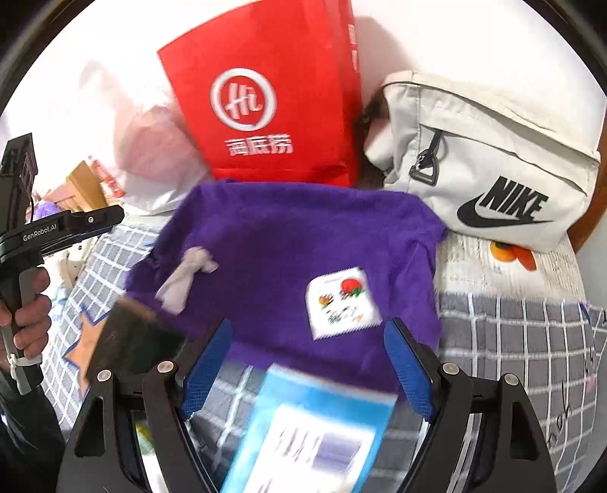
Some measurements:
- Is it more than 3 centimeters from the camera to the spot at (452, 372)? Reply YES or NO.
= YES
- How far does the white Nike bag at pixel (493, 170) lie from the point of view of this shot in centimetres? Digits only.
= 17.0
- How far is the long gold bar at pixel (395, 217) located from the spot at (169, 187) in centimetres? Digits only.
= not in the image
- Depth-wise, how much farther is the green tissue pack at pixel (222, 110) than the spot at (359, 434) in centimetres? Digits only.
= not in the image
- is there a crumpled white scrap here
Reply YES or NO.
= YES
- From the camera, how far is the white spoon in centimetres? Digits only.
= no white spoon in view
